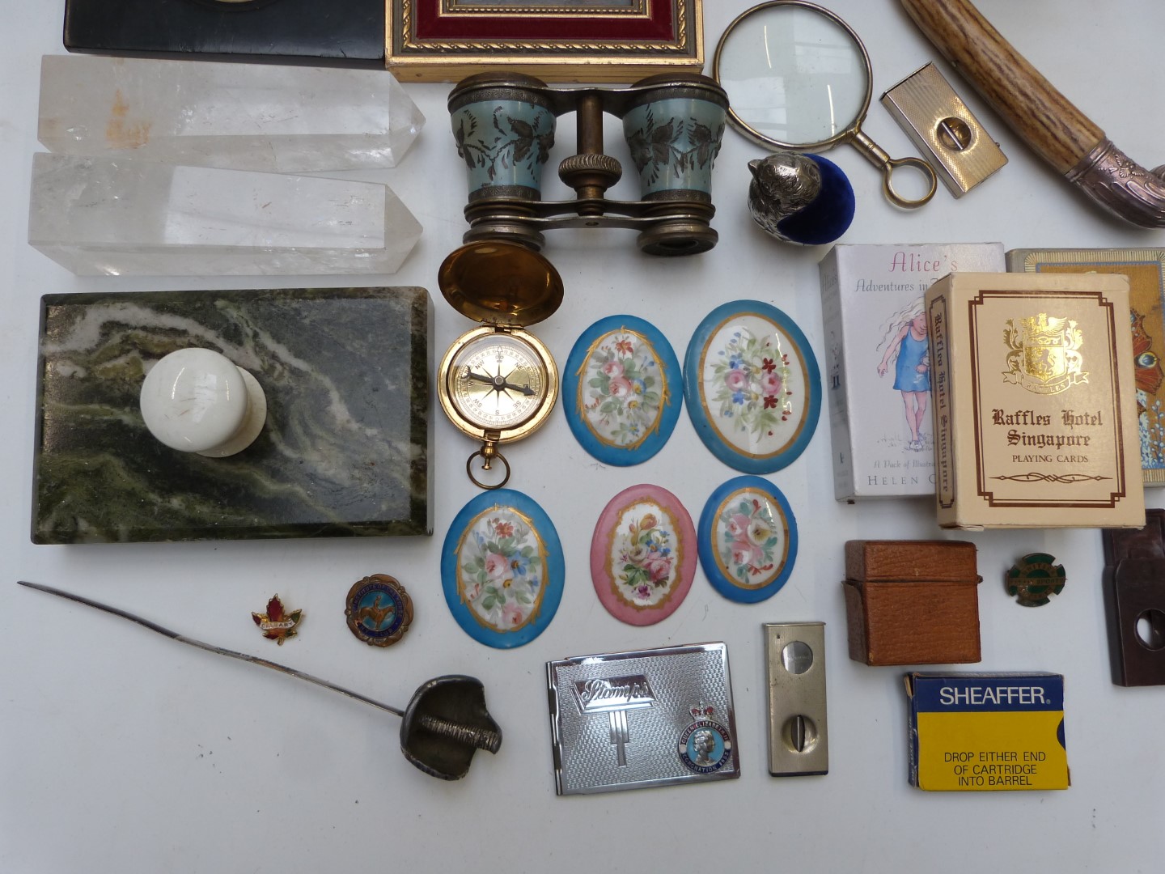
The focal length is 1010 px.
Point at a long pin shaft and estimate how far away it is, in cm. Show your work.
Pixel: (209, 646)
Edges: (20, 583), (401, 712)
Size in the image = √((401 - 20)² + (712 - 583)²) = 402 px
Actual size ≈ 14.4 cm
Depth = focal length · actual size / size in the image = 1010 · 14.4 / 402 = 36.2 cm
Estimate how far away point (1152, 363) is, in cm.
38.3
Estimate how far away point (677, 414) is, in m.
0.380
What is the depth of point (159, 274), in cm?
38.2
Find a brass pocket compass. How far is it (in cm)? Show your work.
Pixel: (500, 347)
Edges: (493, 487), (502, 243)
Size in the image = √((502 - 493)² + (487 - 243)²) = 244 px
Actual size ≈ 9.0 cm
Depth = focal length · actual size / size in the image = 1010 · 9.0 / 244 = 37.3 cm
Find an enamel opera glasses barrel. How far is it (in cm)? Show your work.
Pixel: (649, 133)
Edges: (458, 150), (712, 166)
Size in the image = √((712 - 458)² + (166 - 150)²) = 255 px
Actual size ≈ 9.1 cm
Depth = focal length · actual size / size in the image = 1010 · 9.1 / 255 = 36.0 cm
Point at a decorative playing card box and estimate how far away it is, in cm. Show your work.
Pixel: (1034, 401)
Edges: (1013, 273), (1054, 527)
Size in the image = √((1054 - 1013)² + (527 - 273)²) = 257 px
Actual size ≈ 9.0 cm
Depth = focal length · actual size / size in the image = 1010 · 9.0 / 257 = 35.4 cm
